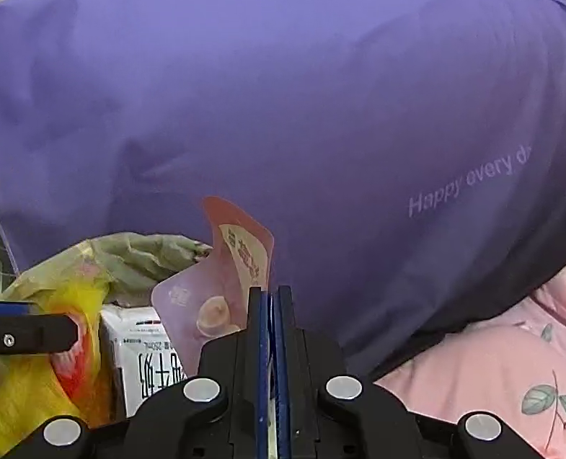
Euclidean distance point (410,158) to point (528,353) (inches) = 13.8
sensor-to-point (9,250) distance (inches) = 13.0
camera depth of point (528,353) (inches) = 22.3
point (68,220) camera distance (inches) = 12.8
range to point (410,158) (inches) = 19.4
